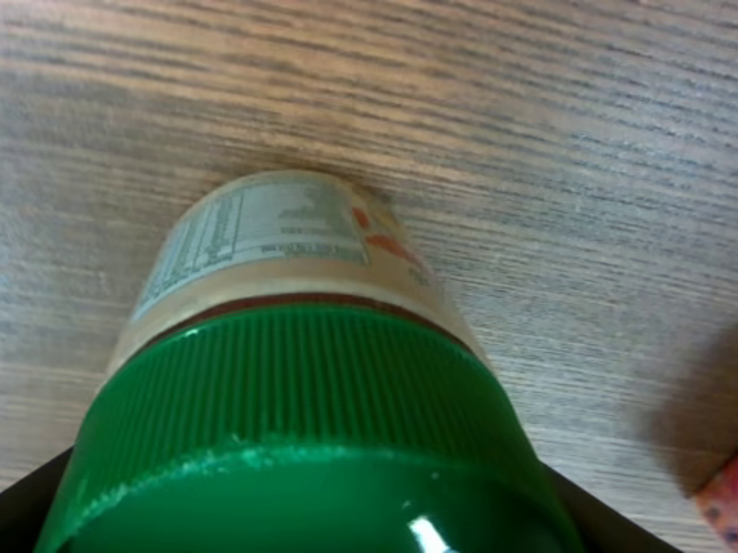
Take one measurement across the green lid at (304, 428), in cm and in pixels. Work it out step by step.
True size ≈ 5.5 cm
Edges: (82, 428), (520, 428)
Size in pixels = 520 − 82 = 438 px
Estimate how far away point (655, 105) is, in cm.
11.3
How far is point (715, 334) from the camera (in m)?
0.15
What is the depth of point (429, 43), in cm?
10.5
